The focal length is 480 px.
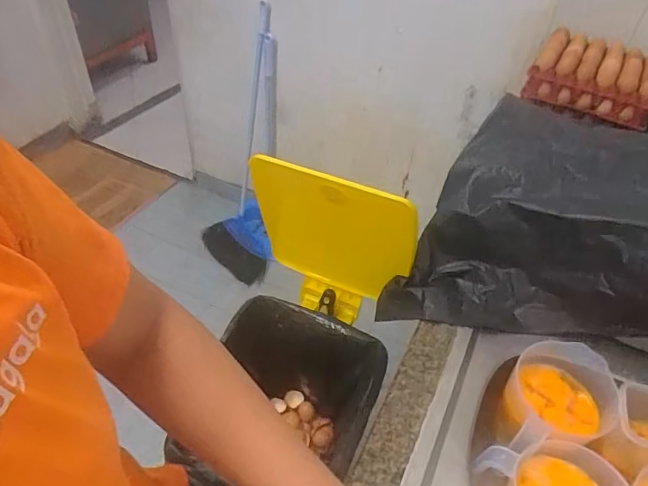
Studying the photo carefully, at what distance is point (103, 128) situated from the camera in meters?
2.422

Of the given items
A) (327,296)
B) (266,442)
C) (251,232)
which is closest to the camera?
(266,442)

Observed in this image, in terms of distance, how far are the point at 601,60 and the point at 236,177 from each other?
152.6cm

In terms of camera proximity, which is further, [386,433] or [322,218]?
[322,218]

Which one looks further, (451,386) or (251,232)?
(251,232)

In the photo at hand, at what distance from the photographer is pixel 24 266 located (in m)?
0.261

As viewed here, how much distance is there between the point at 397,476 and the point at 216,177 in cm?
187.6

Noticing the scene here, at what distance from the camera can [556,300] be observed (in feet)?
2.727

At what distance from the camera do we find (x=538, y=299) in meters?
0.850

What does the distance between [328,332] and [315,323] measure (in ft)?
0.120

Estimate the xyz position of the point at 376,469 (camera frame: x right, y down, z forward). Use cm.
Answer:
(7.0, 30.4, 64.9)

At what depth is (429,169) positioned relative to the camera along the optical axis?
180.4 centimetres

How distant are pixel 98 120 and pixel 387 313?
7.094 ft

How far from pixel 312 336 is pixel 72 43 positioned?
2.024 m

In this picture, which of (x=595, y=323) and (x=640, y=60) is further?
(x=640, y=60)

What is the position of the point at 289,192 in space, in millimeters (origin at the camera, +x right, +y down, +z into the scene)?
(-62, -89, 861)

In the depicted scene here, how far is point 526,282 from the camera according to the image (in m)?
0.854

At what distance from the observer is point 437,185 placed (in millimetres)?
1834

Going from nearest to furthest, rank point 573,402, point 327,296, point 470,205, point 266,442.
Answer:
point 266,442 → point 573,402 → point 470,205 → point 327,296

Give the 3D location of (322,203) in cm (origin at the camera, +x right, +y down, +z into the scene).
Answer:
(-0.2, -7.1, 86.4)

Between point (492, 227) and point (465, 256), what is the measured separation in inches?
2.95

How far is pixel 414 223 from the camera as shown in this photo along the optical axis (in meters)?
0.813

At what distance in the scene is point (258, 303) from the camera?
1.083 m
